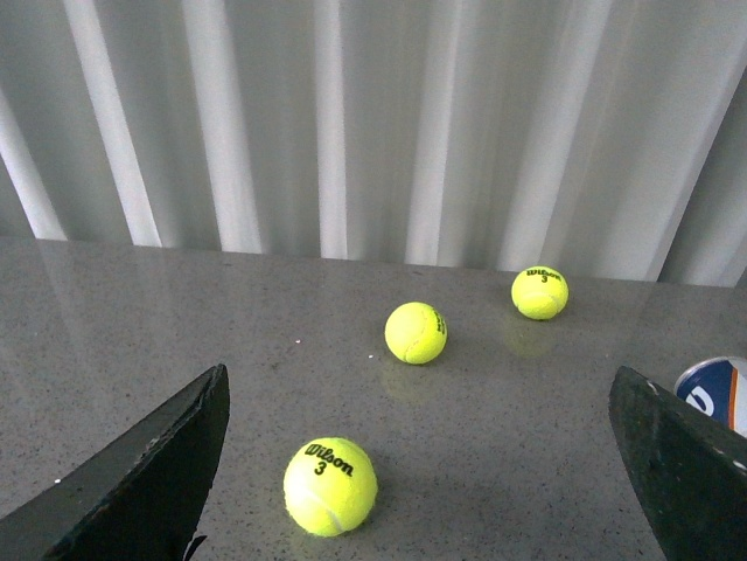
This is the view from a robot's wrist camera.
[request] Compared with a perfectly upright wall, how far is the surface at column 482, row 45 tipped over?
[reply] Approx. 2 deg.
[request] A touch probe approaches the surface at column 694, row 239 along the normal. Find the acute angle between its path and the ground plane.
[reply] Approx. 4 deg.
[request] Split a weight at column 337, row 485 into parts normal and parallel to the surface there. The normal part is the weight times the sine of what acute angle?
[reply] Approx. 54 deg.
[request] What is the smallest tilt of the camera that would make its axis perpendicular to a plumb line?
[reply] Approx. 30 deg.
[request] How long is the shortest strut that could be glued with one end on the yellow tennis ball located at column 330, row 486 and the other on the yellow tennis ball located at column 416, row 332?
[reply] Approx. 15.9 centimeters.
